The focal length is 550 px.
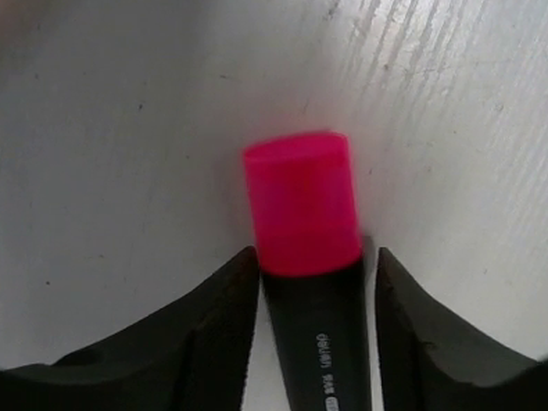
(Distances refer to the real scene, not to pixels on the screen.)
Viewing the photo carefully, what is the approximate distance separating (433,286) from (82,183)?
3.96 inches

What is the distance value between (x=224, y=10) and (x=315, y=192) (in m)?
0.05

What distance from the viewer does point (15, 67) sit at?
12.9 cm

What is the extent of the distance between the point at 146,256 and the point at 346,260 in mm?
54

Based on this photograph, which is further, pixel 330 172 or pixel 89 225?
pixel 89 225

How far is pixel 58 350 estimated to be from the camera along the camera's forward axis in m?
0.16

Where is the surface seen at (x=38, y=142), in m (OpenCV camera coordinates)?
(-0.056, -0.015, 0.137)

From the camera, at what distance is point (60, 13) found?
12.4 centimetres

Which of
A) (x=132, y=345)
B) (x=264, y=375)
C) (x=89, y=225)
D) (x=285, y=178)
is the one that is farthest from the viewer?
(x=264, y=375)

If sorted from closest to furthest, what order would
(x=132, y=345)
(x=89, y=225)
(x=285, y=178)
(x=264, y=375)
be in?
(x=132, y=345) < (x=285, y=178) < (x=89, y=225) < (x=264, y=375)

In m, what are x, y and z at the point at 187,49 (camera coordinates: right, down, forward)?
(-0.020, -0.036, 0.128)

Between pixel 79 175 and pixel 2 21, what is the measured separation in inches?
1.50

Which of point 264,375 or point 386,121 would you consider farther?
point 264,375

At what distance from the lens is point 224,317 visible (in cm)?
10.6

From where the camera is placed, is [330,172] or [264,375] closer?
[330,172]

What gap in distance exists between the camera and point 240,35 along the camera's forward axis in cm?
12.7

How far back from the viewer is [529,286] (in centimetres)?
15.9

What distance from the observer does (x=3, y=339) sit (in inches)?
6.34

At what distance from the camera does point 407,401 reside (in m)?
0.07

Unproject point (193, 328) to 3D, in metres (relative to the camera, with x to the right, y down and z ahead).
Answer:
(-0.013, 0.020, 0.092)

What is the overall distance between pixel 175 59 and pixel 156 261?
55mm

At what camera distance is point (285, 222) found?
0.427 feet

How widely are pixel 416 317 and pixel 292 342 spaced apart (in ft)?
0.20
